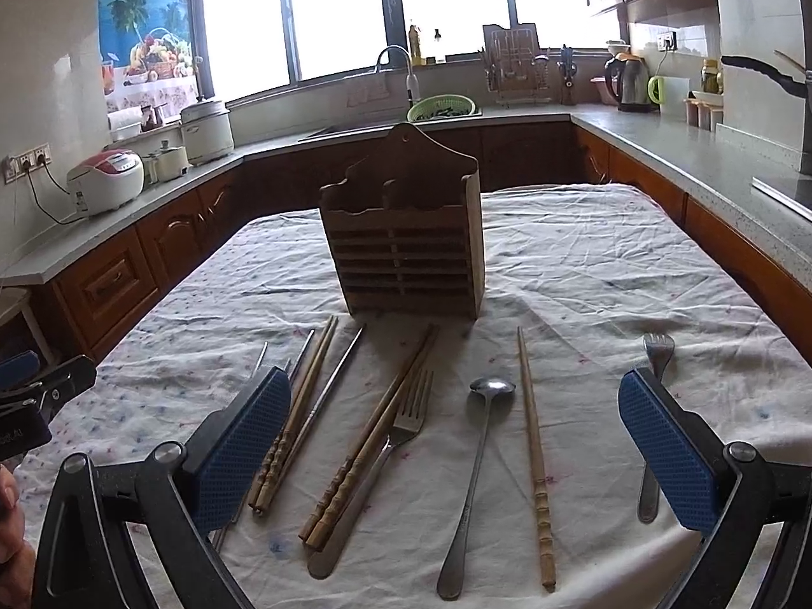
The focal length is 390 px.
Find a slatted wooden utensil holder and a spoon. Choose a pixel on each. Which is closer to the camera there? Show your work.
Slatted wooden utensil holder: at (405, 233), depth ≈ 35.4 cm
Spoon: at (450, 577), depth ≈ 15.7 cm
Depths: 15.7 < 35.4
Closer: spoon
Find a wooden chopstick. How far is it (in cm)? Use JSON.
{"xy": [539, 480], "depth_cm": 20.7}
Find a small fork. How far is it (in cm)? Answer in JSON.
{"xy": [412, 413], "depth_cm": 27.3}
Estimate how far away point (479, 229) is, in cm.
38.5
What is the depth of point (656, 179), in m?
0.72
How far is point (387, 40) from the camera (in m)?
1.96
